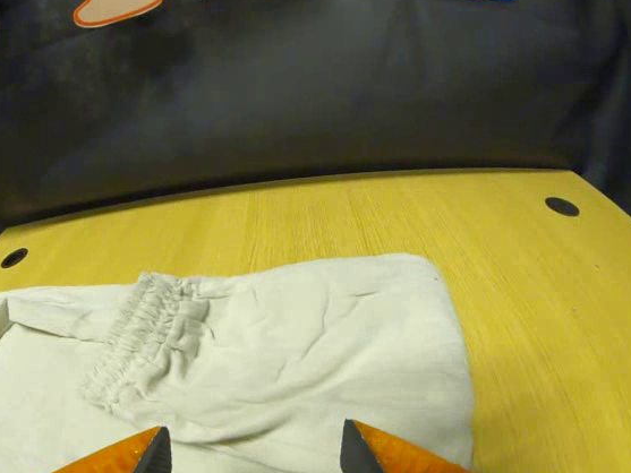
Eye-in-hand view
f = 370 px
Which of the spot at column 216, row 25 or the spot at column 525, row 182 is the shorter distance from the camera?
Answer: the spot at column 216, row 25
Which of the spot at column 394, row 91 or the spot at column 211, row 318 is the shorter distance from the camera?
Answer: the spot at column 211, row 318
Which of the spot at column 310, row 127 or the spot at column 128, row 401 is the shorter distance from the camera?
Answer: the spot at column 128, row 401
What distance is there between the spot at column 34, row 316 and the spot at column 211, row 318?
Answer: 9.2 inches
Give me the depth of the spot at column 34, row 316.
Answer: 12.5 inches
